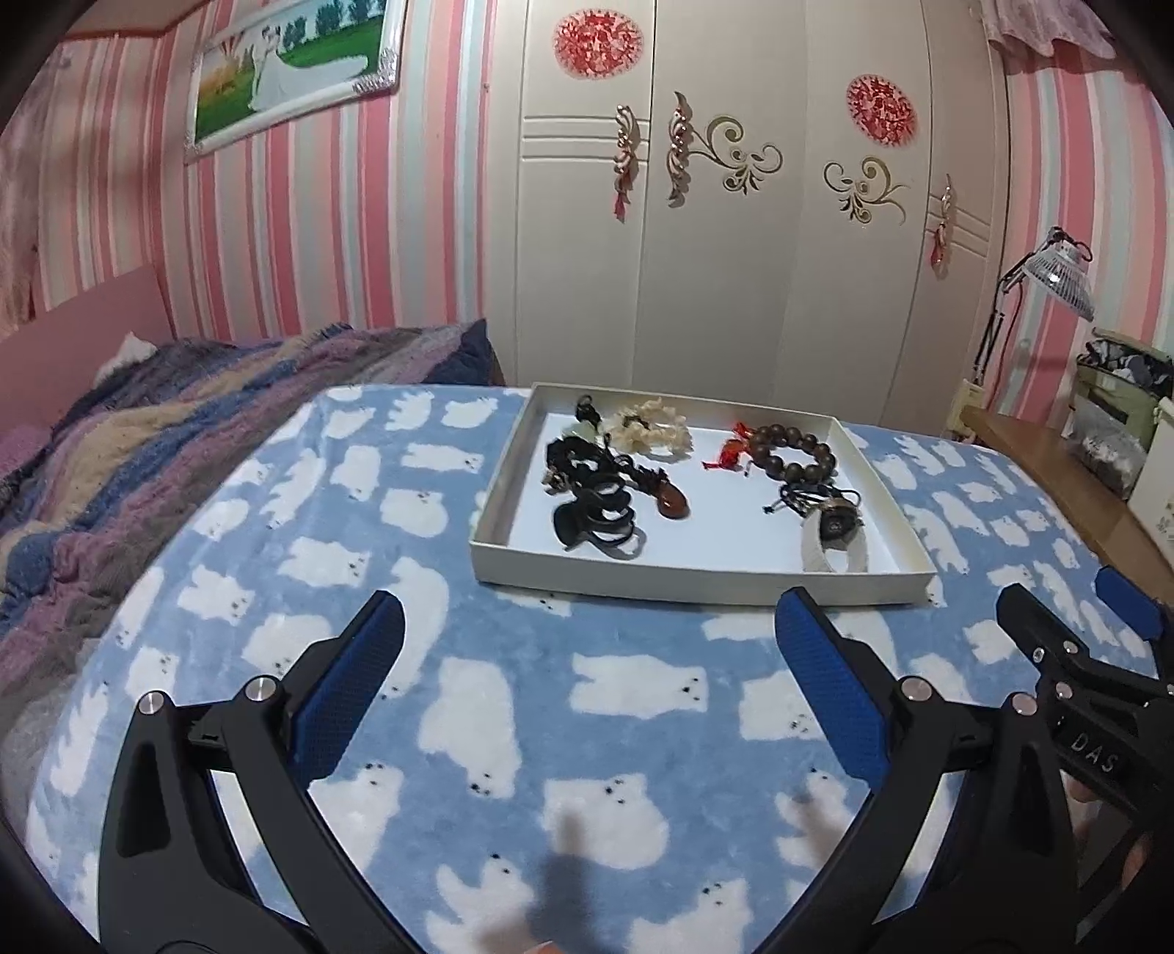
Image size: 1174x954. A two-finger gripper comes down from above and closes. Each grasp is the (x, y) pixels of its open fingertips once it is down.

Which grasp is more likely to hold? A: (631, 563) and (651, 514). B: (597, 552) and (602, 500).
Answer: B

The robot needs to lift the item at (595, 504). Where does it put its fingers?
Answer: [[563, 491], [643, 557]]

